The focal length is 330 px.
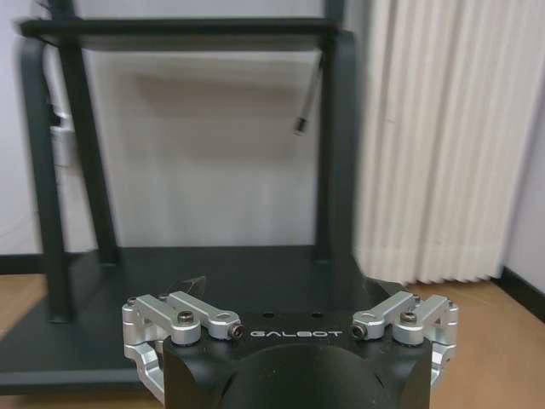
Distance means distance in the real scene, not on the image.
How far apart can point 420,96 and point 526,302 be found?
21.75 inches

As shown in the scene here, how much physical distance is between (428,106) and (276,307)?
52.0 centimetres

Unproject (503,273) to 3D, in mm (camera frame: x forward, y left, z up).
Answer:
(853, -612, -170)

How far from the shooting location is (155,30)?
485mm

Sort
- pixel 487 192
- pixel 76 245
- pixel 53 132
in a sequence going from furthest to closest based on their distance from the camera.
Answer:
pixel 76 245, pixel 487 192, pixel 53 132

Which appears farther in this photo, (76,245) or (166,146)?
(76,245)

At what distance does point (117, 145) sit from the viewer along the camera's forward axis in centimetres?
83.3

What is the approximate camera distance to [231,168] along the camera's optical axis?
871mm

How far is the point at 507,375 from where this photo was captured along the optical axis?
1.997 ft

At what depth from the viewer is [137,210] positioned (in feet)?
2.940

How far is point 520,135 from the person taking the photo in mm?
730

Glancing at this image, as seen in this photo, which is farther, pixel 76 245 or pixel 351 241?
pixel 76 245

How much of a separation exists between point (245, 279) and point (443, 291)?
0.509 metres

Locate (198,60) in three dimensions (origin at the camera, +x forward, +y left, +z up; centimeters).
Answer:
(77.4, 16.0, 34.2)

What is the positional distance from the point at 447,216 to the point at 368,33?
0.451 m

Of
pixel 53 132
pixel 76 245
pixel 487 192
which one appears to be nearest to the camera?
pixel 53 132

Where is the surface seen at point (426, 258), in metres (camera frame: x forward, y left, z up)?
(0.819, -0.392, -0.127)

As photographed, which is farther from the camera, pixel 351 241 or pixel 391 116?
pixel 391 116

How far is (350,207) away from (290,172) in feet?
1.067

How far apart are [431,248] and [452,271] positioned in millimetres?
94

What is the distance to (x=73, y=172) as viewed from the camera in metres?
0.845

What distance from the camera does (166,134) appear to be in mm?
831

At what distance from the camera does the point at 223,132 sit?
837 mm
